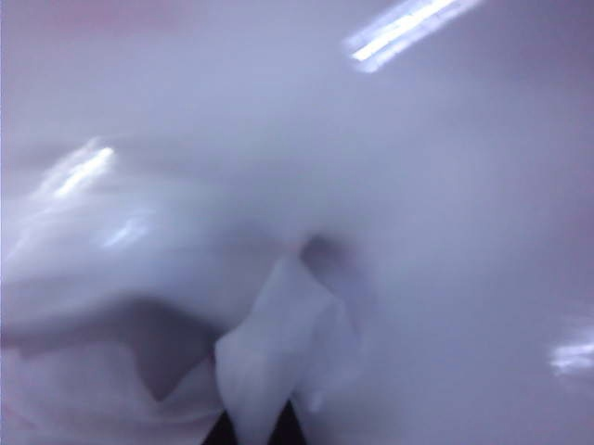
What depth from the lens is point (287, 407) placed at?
0.08m

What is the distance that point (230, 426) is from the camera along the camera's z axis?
0.260ft

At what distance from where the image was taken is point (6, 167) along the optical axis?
3.88 inches

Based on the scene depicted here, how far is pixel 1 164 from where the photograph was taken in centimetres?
9.9

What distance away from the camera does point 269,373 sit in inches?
3.78

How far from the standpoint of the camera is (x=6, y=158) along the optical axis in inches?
3.88

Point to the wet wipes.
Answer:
(270,361)
